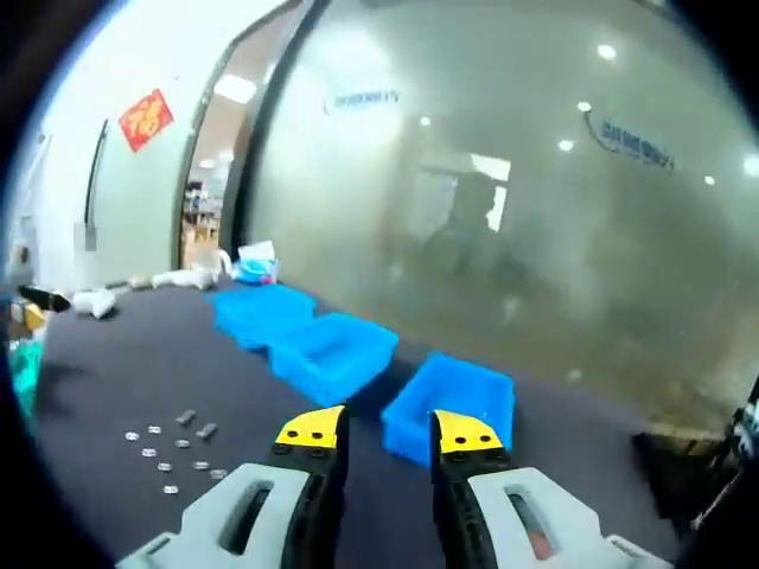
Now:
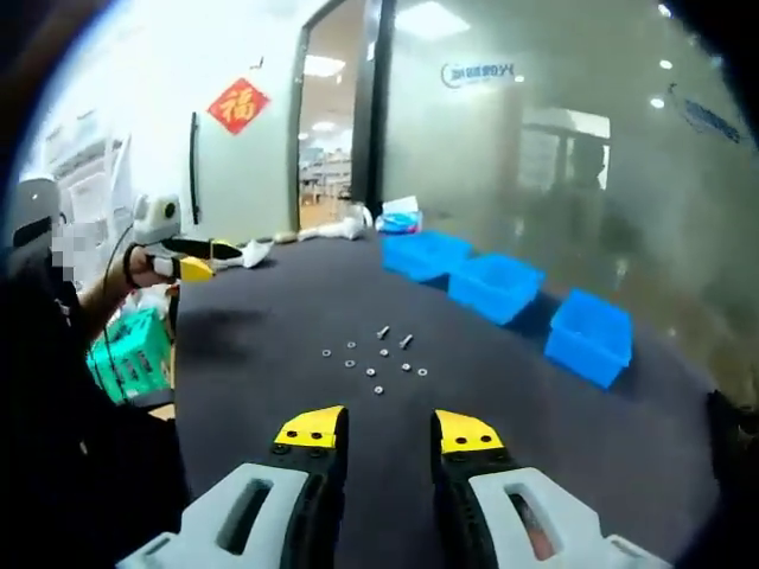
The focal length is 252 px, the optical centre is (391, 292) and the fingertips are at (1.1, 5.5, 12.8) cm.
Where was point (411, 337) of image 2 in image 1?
[215, 427]
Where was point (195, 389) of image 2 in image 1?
out of view
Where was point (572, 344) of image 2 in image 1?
[413, 438]
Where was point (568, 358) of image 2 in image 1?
[409, 451]
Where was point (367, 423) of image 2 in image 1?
[161, 523]
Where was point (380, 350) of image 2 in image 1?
[179, 440]
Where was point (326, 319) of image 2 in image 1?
[141, 391]
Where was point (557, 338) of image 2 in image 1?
[397, 431]
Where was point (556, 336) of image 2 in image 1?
[395, 429]
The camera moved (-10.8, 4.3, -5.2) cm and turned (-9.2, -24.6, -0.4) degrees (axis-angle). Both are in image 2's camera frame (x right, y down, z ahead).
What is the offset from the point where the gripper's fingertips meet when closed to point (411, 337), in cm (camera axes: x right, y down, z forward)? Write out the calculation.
Match in image 1: (215, 427)
Lens distortion: too large to triangulate
Depth ≈ 30.6 cm
Right of the camera ≈ 2.5 cm
Down from the camera ≈ 5.6 cm
Offset = (right, down, depth) - fingertips = (2.5, 5.6, 30.6) - (1.1, 5.5, 12.8) = (1.4, 0.1, 17.8) cm
If I closed now, would that point be between the fingertips? no
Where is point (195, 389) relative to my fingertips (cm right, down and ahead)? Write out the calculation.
Match in image 1: out of view, so can't triangulate
Depth ≈ 19.5 cm
Right of the camera ≈ -21.2 cm
Down from the camera ≈ 10.5 cm
Offset = (right, down, depth) - fingertips = (-21.2, 10.5, 19.5) - (1.1, 5.5, 12.8) = (-22.3, 5.0, 6.7) cm
If I closed now, would that point be between the fingertips? no
